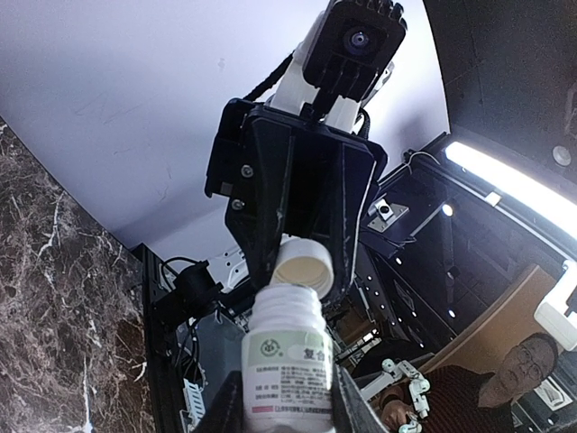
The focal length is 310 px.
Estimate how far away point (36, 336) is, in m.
0.257
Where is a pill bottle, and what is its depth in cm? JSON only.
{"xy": [287, 356], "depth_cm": 7.8}
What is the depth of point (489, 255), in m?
3.304
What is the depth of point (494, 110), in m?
2.388
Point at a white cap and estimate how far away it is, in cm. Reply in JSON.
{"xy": [304, 264], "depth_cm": 11.2}
